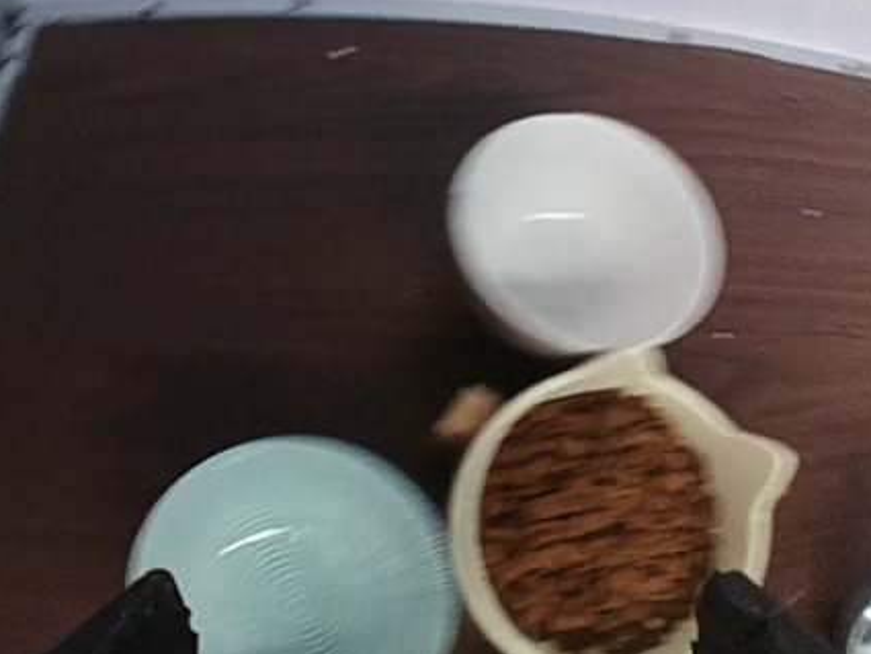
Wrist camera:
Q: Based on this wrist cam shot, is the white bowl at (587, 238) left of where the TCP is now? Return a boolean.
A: false
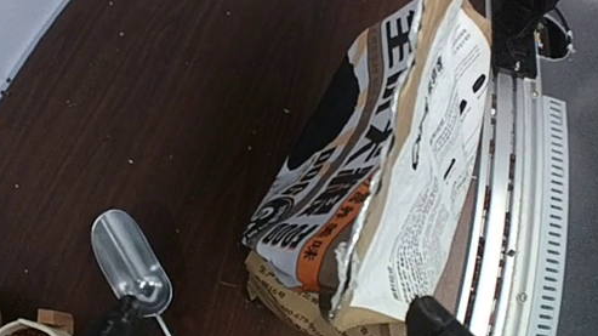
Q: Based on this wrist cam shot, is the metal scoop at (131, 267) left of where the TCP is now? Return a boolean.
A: true
